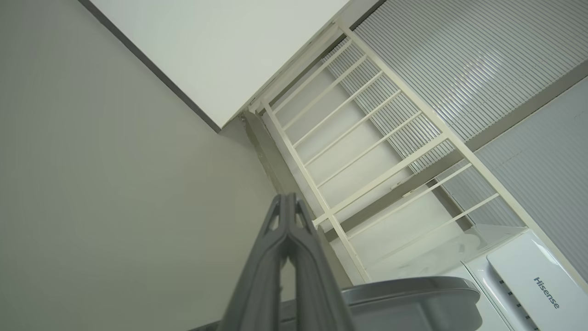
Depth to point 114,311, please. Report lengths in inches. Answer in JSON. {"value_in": 18.7}
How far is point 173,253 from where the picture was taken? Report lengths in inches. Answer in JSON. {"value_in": 25.8}
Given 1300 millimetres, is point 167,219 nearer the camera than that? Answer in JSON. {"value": true}
